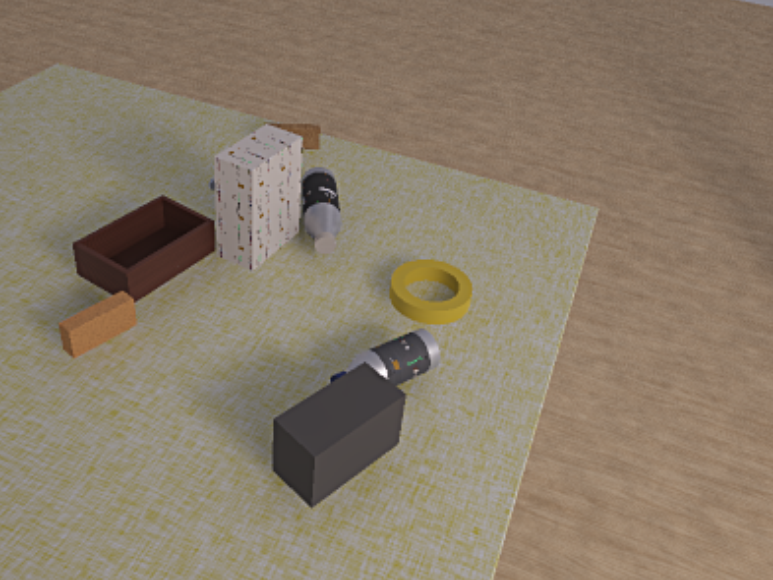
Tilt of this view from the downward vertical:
51°
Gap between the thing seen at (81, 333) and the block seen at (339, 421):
11.1 inches
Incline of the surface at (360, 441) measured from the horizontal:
90°
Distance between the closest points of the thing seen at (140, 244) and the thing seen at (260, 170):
0.4 inches
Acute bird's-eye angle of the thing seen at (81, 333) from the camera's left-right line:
50°
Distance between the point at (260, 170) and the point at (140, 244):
9.1 inches
